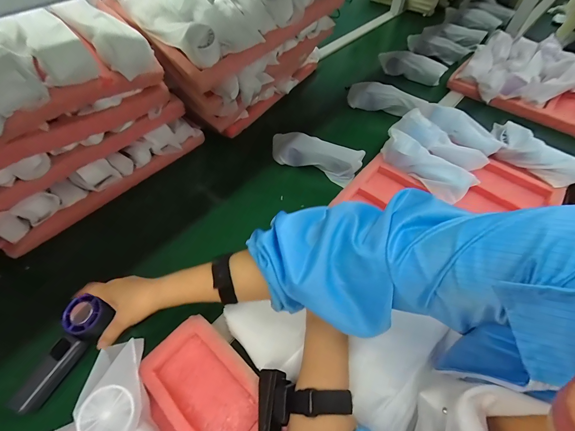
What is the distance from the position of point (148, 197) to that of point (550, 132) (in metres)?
1.060

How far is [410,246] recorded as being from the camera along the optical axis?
9.96 inches

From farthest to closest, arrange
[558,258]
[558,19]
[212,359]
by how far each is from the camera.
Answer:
[558,19] > [212,359] > [558,258]

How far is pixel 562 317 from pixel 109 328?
46.3 cm

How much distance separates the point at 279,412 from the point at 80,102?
0.536m

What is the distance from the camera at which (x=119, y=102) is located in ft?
1.549

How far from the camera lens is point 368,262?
10.42 inches

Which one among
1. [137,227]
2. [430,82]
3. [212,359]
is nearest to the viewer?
[212,359]

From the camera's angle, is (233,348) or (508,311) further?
(233,348)

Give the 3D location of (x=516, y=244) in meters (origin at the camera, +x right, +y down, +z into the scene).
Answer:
(0.170, 0.021, 0.201)

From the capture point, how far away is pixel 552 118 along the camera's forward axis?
0.720 m

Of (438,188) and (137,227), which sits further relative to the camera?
(137,227)

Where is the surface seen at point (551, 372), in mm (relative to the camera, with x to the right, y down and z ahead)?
(167, 100, 171)

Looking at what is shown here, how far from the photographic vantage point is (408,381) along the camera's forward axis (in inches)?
13.40

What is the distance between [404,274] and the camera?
0.826 ft

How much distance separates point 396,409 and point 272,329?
0.594ft

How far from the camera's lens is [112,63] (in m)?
0.422

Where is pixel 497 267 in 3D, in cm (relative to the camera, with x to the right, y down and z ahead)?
(16.0, 4.0, 20.6)

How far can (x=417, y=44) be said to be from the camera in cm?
96.4

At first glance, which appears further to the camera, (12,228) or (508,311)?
(12,228)

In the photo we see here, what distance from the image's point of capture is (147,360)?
0.357m

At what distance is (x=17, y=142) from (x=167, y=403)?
45.5cm

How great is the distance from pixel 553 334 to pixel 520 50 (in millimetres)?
1044
